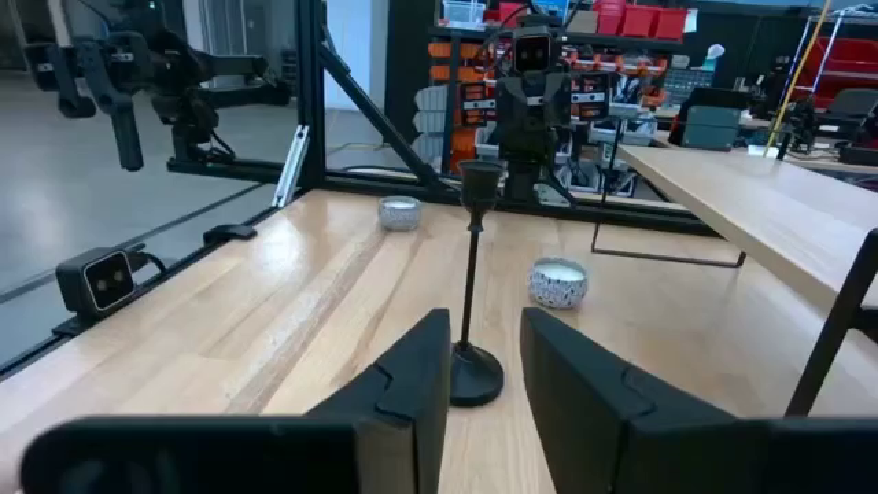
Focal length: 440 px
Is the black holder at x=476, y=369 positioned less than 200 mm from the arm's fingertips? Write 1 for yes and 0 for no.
0
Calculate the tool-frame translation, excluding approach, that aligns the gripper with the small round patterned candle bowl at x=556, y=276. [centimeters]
10.6 cm to the right / 12.9 cm down
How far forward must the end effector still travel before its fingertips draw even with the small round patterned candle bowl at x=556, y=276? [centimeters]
Around 31.7 cm
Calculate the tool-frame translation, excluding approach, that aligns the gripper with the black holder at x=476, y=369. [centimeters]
1.7 cm to the right / 15.3 cm down
